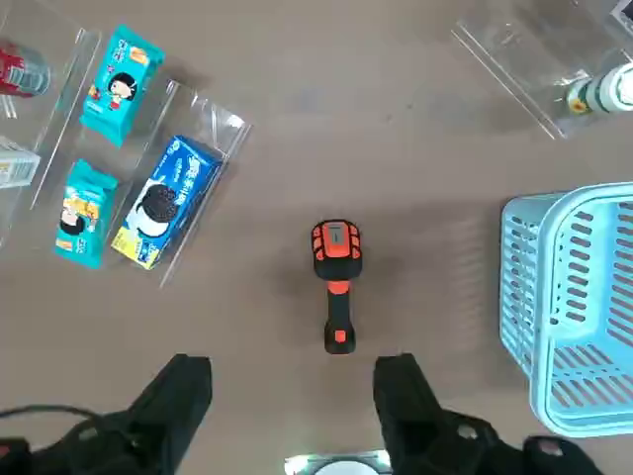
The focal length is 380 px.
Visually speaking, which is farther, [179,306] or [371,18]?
[179,306]

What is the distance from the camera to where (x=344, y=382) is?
672 millimetres

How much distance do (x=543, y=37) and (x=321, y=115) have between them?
1.088 ft

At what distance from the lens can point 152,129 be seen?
1.840 feet

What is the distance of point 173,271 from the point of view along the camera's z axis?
0.618 m

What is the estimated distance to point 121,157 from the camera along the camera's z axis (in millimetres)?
572

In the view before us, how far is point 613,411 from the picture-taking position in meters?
0.505

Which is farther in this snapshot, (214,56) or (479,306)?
(479,306)

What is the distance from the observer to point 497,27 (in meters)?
0.533

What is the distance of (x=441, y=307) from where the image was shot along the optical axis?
2.093 feet

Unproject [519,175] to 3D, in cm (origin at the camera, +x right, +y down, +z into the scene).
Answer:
(30.8, -10.1, 58.5)

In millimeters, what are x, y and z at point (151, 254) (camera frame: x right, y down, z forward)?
(-228, 18, 519)

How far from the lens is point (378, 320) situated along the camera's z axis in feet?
2.108

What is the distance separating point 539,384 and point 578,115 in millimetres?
393

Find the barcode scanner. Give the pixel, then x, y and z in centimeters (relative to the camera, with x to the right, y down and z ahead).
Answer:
(336, 278), at (2.4, 5.2, 53.5)

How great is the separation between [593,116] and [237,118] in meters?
0.528

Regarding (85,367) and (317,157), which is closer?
(317,157)

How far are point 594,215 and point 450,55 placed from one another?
0.339 metres
